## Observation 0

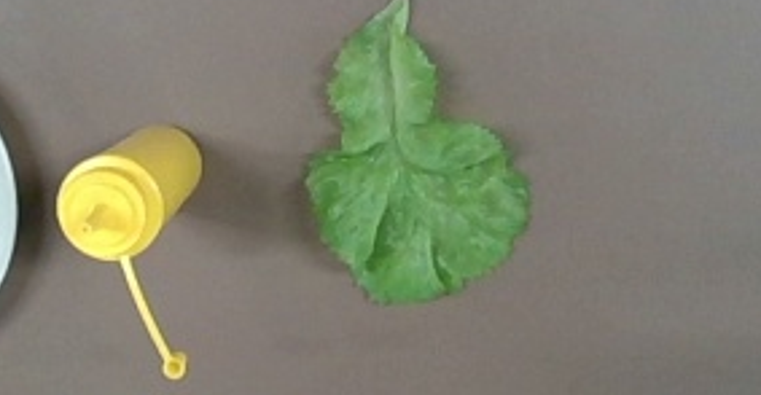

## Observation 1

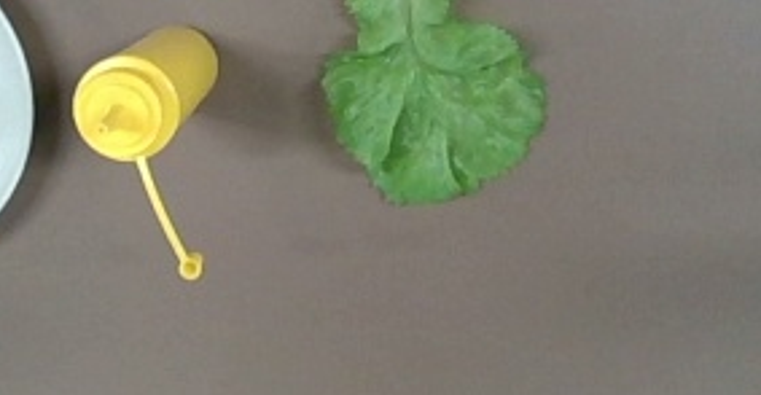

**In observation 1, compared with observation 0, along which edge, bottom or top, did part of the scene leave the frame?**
top

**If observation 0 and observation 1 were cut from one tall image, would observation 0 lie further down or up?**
up

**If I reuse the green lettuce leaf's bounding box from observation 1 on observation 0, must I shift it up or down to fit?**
down

